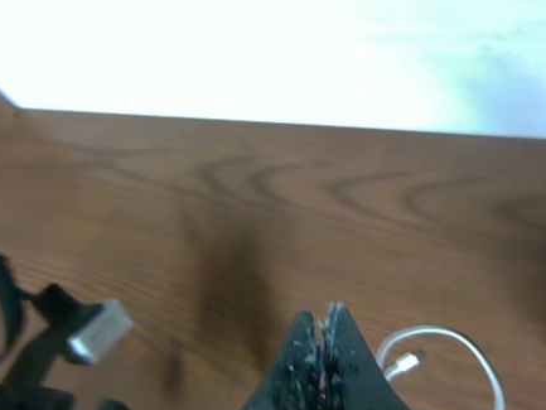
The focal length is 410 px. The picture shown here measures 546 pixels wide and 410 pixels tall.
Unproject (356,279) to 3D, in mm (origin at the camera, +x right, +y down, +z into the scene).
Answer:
(91, 80, 437)

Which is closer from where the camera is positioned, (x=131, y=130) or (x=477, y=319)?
(x=477, y=319)

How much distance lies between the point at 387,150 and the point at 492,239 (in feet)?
0.56

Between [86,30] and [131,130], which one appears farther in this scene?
[131,130]

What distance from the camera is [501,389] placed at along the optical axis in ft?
1.11

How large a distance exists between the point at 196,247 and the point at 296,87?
0.801 ft

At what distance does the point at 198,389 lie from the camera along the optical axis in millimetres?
430

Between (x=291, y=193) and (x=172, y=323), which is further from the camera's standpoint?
(x=291, y=193)

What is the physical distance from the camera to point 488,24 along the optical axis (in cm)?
36.7

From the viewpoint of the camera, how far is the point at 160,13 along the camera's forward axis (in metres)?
0.52

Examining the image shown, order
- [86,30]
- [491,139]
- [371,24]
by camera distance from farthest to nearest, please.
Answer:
1. [86,30]
2. [491,139]
3. [371,24]

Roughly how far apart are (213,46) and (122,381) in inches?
16.17

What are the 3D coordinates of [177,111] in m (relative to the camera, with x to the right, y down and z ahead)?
(-0.153, -0.152, 0.681)

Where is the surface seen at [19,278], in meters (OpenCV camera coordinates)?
(-0.351, 0.102, 0.603)

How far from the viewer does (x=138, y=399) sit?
447 millimetres

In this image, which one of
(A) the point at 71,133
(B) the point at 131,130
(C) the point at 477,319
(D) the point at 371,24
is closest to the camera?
(C) the point at 477,319

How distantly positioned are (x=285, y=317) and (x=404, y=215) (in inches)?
6.92

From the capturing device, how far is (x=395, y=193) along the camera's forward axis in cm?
47.8

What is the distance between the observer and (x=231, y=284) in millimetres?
486

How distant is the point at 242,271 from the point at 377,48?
0.970ft

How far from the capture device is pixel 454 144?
0.49 meters

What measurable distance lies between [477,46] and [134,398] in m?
0.51

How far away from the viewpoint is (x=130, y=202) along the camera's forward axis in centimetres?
61.6
